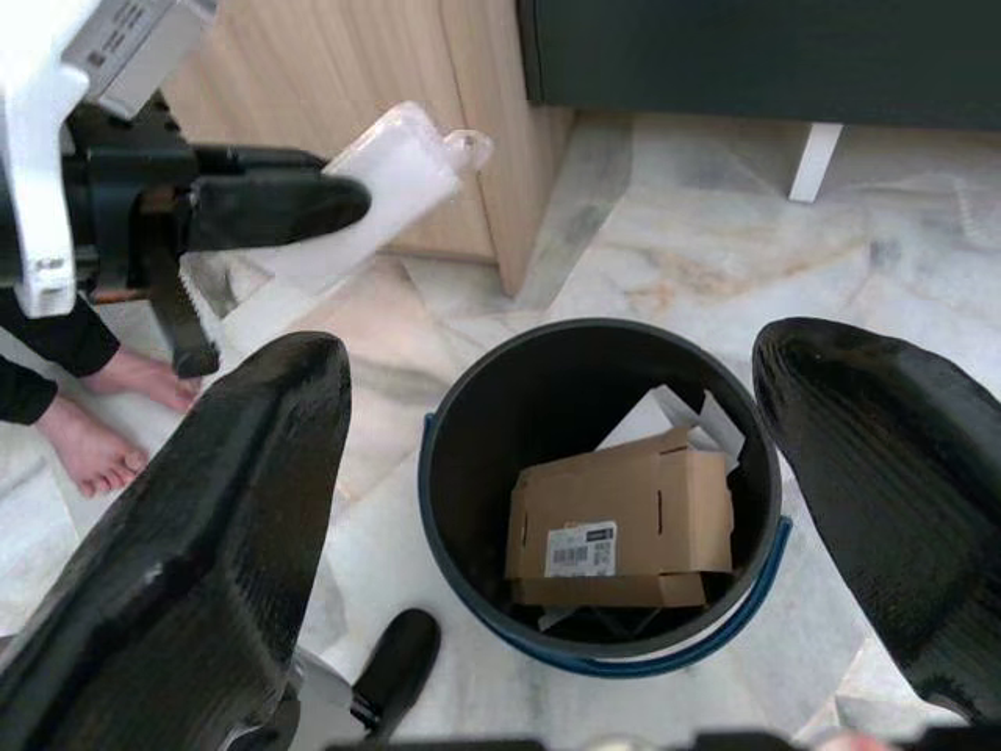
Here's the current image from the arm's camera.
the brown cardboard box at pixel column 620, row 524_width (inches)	6
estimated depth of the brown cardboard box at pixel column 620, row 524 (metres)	0.60
